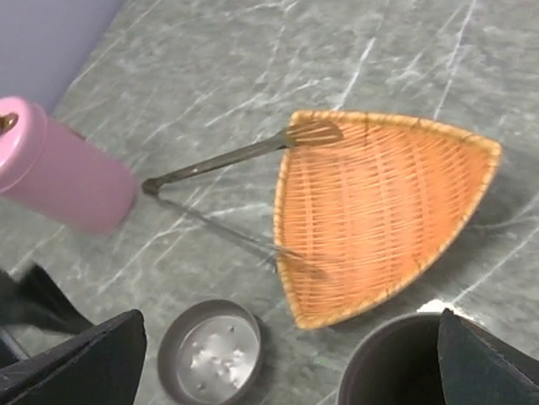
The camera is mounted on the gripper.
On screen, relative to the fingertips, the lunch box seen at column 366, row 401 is lower.
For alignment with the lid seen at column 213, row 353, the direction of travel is left.
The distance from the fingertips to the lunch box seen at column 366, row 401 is 21 cm.
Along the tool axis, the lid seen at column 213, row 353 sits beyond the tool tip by 18 cm.
